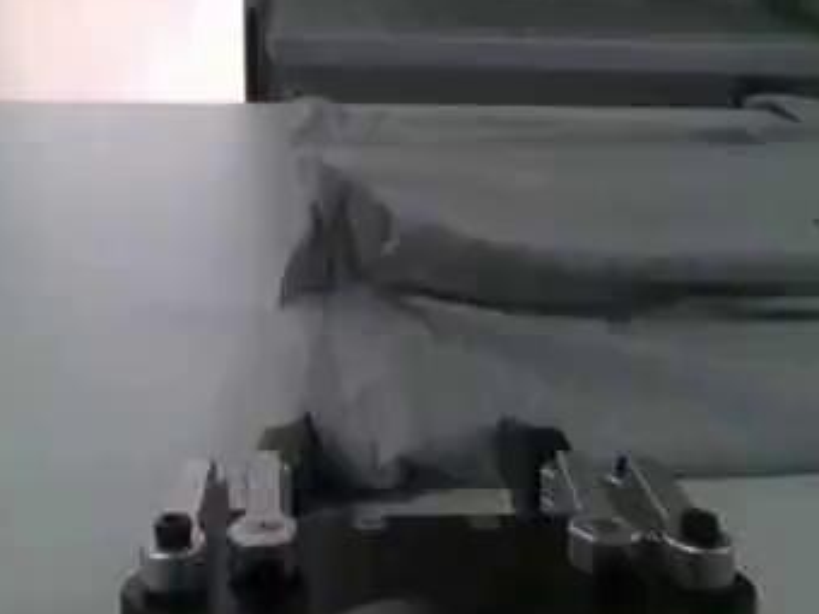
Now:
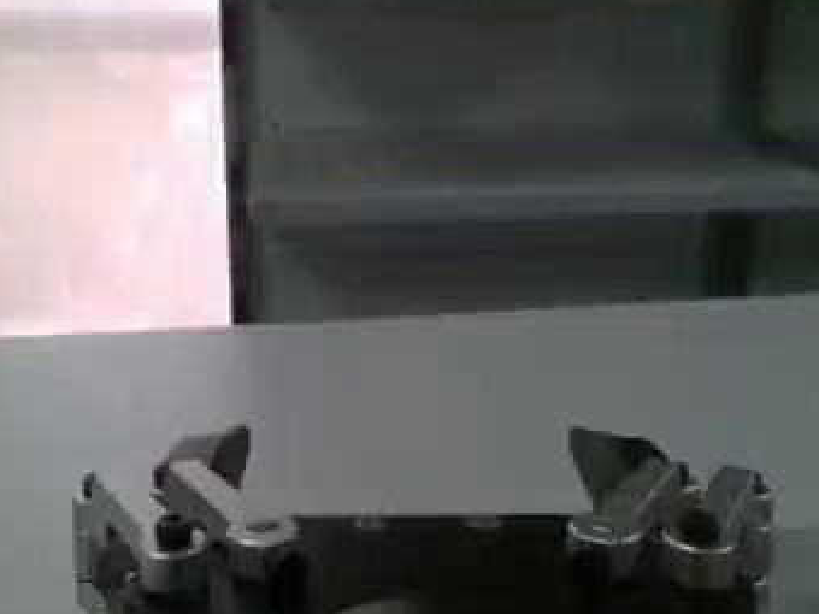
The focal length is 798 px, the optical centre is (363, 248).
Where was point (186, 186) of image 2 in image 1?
[207, 44]
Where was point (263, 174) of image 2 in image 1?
[284, 16]
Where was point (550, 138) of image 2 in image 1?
[575, 3]
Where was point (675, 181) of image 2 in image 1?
[698, 44]
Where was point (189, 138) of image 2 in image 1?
out of view
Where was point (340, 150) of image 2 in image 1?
[361, 3]
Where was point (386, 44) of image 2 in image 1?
out of view
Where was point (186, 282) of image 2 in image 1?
hidden
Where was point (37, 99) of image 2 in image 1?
out of view
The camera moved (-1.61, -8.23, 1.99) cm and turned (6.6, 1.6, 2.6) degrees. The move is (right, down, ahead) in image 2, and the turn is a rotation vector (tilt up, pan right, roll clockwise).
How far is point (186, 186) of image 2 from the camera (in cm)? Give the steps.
In image 1: (207, 44)
Lens distortion: small
Corrected for the turn = (207, 44) rotated by (-6.6, -1.6, -2.6) degrees = (180, 146)
Disparity in y = 146 - 186 = -40 px
Pixels from centre = 146 - 248 = -102 px
Depth = (focal length · move down - pixels from centre · move ahead) / disparity = (798 · (-8.23) - (-102) · 1.99) / (-40) = (-6567.54 - (-202.98)) / (-40) = -6364.56 / (-40) = 159.1 cm
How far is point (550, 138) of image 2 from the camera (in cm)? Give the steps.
In image 1: (575, 3)
Lens distortion: small
Corrected for the turn = (575, 3) rotated by (-6.6, -1.6, -2.6) degrees = (537, 93)
Disparity in y = 93 - 138 = -45 px
Pixels from centre = 93 - 248 = -155 px
Depth = (focal length · move down - pixels from centre · move ahead) / disparity = (798 · (-8.23) - (-155) · 1.99) / (-45) = (-6567.54 - (-308.45)) / (-45) = -6259.09 / (-45) = 139.1 cm
